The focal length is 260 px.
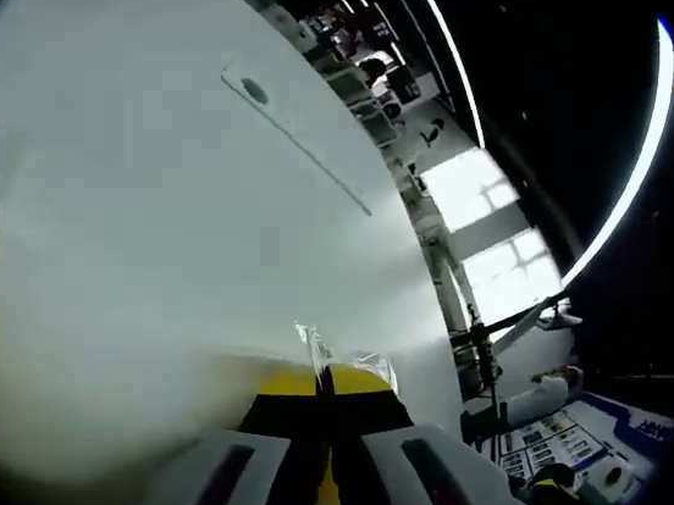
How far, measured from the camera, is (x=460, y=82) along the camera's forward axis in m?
4.052

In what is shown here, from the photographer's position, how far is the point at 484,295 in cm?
415.0

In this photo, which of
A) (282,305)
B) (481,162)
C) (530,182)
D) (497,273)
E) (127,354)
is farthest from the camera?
(481,162)

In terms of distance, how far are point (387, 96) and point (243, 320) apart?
3.803m

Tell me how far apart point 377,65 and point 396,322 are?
2.436 metres

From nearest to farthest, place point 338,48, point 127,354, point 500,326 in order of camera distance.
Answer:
point 127,354, point 500,326, point 338,48

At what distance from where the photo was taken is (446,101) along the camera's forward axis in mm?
5422

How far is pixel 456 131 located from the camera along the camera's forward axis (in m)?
5.225

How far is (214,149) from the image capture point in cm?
14.5

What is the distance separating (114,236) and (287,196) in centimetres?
14.6

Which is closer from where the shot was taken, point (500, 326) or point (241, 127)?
point (241, 127)

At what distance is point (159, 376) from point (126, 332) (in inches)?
0.78

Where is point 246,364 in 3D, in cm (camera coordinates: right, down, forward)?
(-4.1, 5.2, 10.6)

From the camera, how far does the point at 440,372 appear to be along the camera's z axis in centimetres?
43.4

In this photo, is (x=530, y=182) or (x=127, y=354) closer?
(x=127, y=354)

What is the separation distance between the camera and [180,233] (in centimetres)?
10.3

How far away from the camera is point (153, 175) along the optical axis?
9.8cm

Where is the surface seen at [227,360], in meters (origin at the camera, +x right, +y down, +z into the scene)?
(-0.047, 0.048, 0.099)

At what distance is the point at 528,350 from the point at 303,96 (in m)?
4.809

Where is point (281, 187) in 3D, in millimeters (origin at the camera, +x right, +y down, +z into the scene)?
(-45, -53, 202)

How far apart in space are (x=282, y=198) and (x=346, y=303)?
101 mm

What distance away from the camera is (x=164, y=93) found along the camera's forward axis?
11.6 cm

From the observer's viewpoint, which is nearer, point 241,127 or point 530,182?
point 241,127
